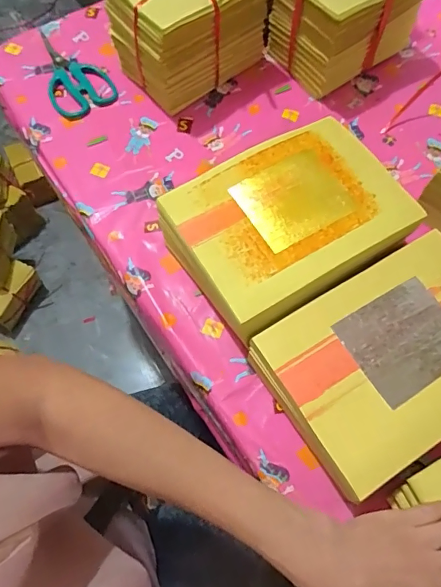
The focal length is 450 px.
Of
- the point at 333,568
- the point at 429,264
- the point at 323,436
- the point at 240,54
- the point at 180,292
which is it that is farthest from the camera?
the point at 240,54

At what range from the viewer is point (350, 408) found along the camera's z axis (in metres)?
0.39

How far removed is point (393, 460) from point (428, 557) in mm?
71

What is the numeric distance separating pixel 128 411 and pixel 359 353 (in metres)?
0.21

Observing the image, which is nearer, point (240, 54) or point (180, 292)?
point (180, 292)

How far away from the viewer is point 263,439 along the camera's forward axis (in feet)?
1.43

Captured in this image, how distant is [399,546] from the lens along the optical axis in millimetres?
325

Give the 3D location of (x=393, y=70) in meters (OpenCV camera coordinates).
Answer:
(0.241, -0.312, 0.618)

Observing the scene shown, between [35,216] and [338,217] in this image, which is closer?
[338,217]

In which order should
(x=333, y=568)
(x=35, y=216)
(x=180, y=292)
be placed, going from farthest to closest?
(x=35, y=216) > (x=180, y=292) > (x=333, y=568)

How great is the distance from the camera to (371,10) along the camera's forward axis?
502mm

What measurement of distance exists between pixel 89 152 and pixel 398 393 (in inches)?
17.73

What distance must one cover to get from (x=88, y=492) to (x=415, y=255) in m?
0.42

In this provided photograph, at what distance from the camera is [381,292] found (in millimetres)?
433

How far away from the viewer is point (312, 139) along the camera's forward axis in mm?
487

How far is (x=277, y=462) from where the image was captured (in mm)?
429

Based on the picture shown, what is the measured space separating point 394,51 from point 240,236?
40.3 cm

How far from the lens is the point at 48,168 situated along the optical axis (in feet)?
1.88

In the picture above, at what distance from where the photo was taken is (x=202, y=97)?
0.60 metres

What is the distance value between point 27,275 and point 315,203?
97.3 cm

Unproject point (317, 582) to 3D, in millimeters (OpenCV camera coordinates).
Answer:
(64, 190, 297)

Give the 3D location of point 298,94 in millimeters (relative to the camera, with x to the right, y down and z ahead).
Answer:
(105, -269, 603)
